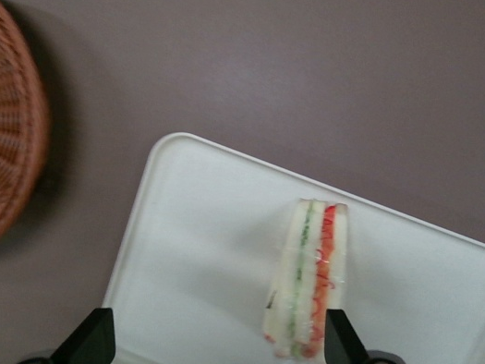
Judge whether the point at (x=147, y=304) lies more than 19 in away from the camera. Yes or no? no
What depth does the camera see the tray @ (x=201, y=240) at? Report lengths in inches. A rough figure will do. Tell me briefly. Somewhere near 14 in.
Distance, the point at (x=133, y=218) to the tray @ (x=201, y=240)? Report lengths in inches. A rough figure will do. Tell me briefly. Roughly 3 in in a straight line.
